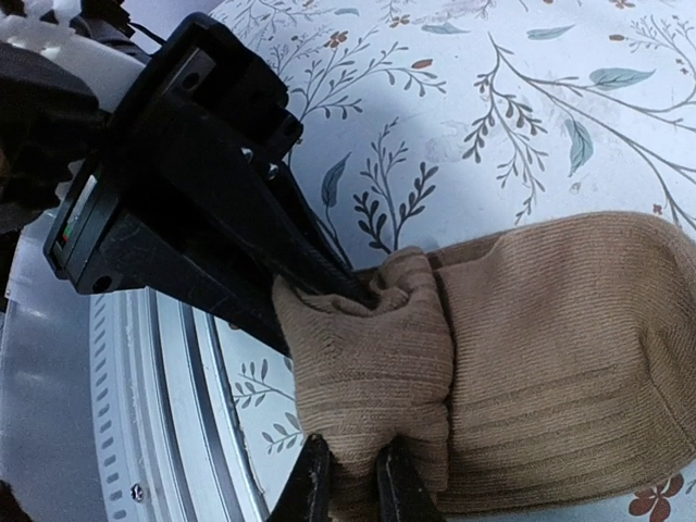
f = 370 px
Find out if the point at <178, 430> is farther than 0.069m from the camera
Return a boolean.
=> true
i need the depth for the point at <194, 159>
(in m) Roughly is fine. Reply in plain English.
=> The distance between the lens and the point at <194, 159> is 0.09m.
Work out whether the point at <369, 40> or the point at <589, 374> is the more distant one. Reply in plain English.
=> Of the point at <369, 40> and the point at <589, 374>, the camera is farther from the point at <369, 40>.
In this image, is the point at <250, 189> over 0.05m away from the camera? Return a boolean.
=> true
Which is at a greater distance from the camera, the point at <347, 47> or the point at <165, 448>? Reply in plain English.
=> As for the point at <347, 47> and the point at <165, 448>, the farther away is the point at <347, 47>.
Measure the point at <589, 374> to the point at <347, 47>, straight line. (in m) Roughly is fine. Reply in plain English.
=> distance from the point at <589, 374> to the point at <347, 47> is roughly 0.22m
